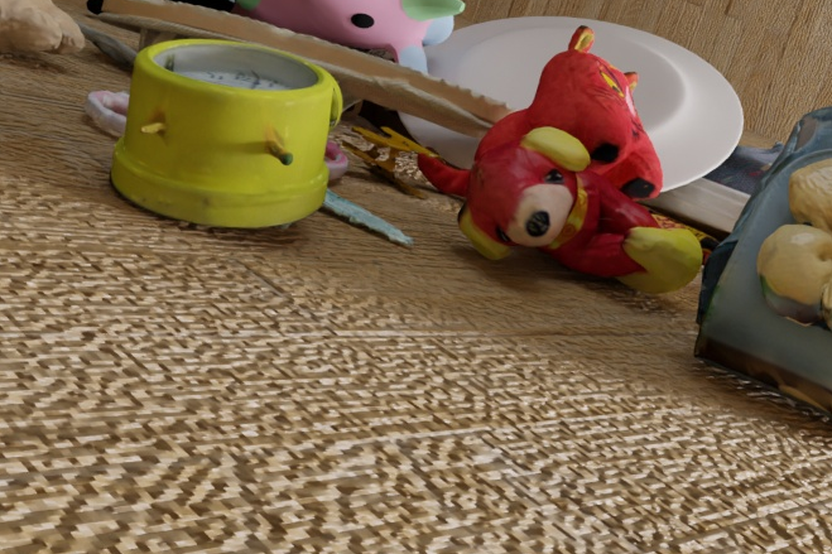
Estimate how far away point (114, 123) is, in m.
0.528
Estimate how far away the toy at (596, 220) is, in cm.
56.4
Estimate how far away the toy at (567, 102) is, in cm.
65.3
